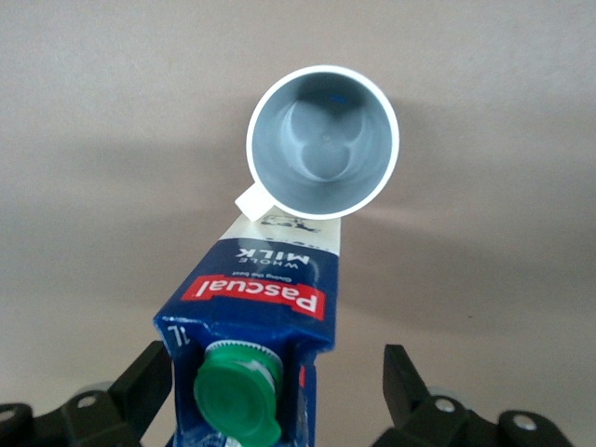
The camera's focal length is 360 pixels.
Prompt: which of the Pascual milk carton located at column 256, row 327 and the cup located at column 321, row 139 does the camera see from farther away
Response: the cup

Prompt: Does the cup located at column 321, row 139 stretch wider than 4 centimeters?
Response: yes

